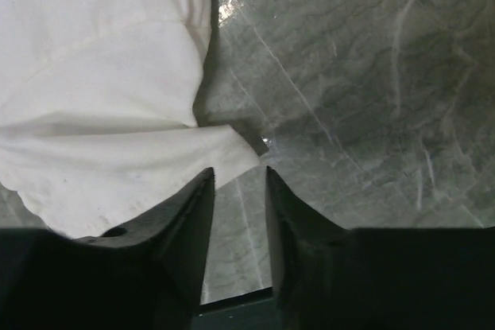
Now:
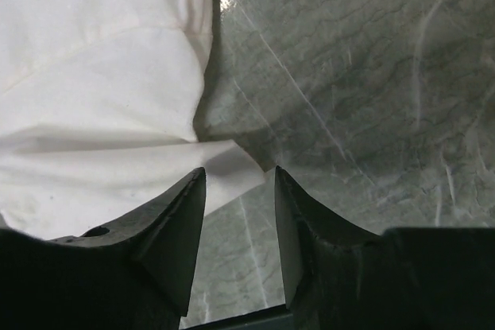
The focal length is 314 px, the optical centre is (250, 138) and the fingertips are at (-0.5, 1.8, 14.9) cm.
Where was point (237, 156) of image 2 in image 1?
[233, 140]
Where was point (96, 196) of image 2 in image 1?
[105, 178]
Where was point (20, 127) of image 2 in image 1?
[39, 114]
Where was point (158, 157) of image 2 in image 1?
[161, 140]
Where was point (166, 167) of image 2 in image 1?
[168, 150]
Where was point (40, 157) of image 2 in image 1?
[56, 141]
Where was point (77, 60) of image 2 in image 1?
[91, 52]
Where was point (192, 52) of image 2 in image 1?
[192, 44]
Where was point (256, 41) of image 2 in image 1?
[250, 34]
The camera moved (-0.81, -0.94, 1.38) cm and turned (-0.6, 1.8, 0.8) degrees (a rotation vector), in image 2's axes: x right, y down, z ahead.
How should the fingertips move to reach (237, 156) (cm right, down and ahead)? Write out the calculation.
Match in image 1: (233, 140)
Lens distortion: small
Without the rotation = (233, 140) rotated by (0.6, -1.8, -0.8) degrees = (223, 137)
Parallax in y = 137 - 156 = -19 px
Pixels from centre = 137 - 138 = -1 px
Depth = (focal length * move down - pixels from centre * move ahead) / parallax = (314 * (-0.94) - (-1) * 1.38) / (-19) = (-295.16 - (-1.38)) / (-19) = -293.78 / (-19) = 15.5 cm
Right of the camera = (x - centre x) * depth / focal length = (237 - 250) * 15.5 / 314 = -0.6 cm
Down from the camera = (y - centre y) * depth / focal length = (156 - 138) * 15.5 / 314 = 0.9 cm
From the fingertips = (right, down, depth) - fingertips = (-0.6, 0.9, 15.5) - (-0.5, 1.8, 14.9) = (-0.1, -0.9, 0.6) cm
Between the fingers? maybe
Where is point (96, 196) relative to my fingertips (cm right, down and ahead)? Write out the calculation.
Match in image 1: (105, 178)
Lens distortion: small
Without the rotation = (105, 178) rotated by (0.6, -1.8, -0.8) degrees = (94, 177)
Parallax in y = 177 - 196 = -19 px
Pixels from centre = 177 - 138 = 39 px
Depth = (focal length * move down - pixels from centre * move ahead) / parallax = (314 * (-0.94) - 39 * 1.38) / (-19) = (-295.16 - 53.82) / (-19) = -348.98 / (-19) = 18.4 cm
Right of the camera = (x - centre x) * depth / focal length = (96 - 250) * 18.4 / 314 = -9.0 cm
Down from the camera = (y - centre y) * depth / focal length = (196 - 138) * 18.4 / 314 = 3.4 cm
From the fingertips = (right, down, depth) - fingertips = (-9.0, 3.4, 18.4) - (-0.5, 1.8, 14.9) = (-8.5, 1.6, 3.5) cm
Between the fingers? no
